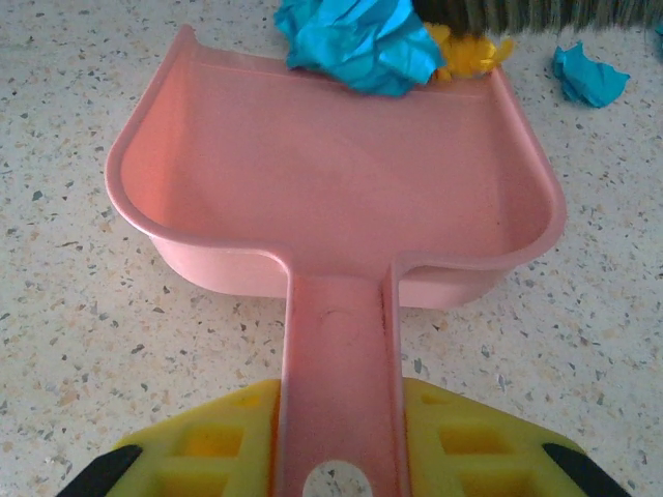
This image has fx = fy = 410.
Can you tell me which is farther away, point column 64, row 441 or the blue paper scrap at column 357, row 41?

The blue paper scrap at column 357, row 41

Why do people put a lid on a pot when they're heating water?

A lid traps heat and steam, so the water comes to the boil faster.

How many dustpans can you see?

Just one.

Could you estimate how far the pink dustpan at column 332, row 176 is from the camera?

16.2 cm

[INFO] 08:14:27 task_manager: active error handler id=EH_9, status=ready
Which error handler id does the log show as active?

The active error handler id is EH_9.

Work out how much farther point column 81, row 62 lies from the camera than point column 269, row 383 does.

9.0 cm

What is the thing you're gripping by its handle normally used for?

It's normally used for collecting dirt and litter that has been swept up.

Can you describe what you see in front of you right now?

I see a pink dustpan held by its handle between yellow gripper fingers, resting on a pale speckled surface. Crumpled blue pieces and a small yellow one are near its front edge, and the dark bristles of a brush are visible at the top.

